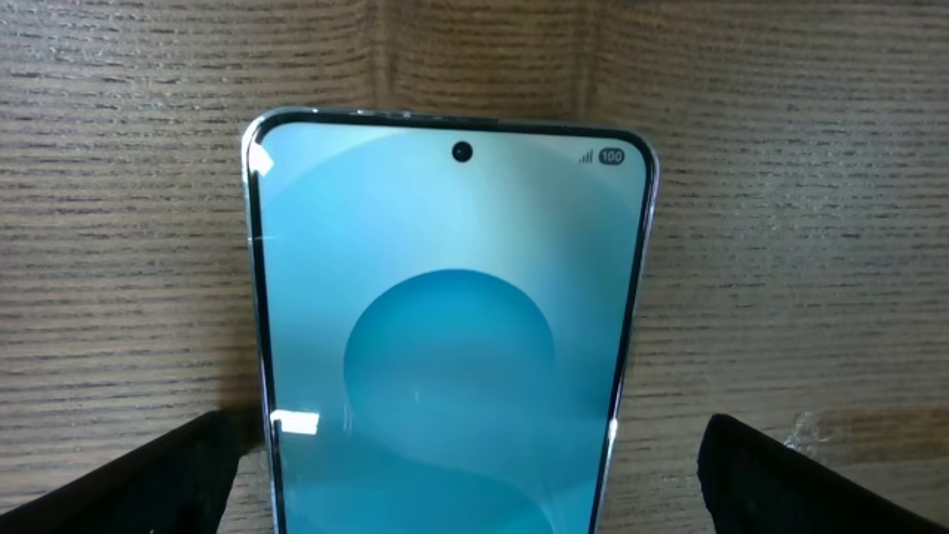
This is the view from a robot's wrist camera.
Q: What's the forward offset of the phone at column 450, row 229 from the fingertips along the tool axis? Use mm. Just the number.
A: 7
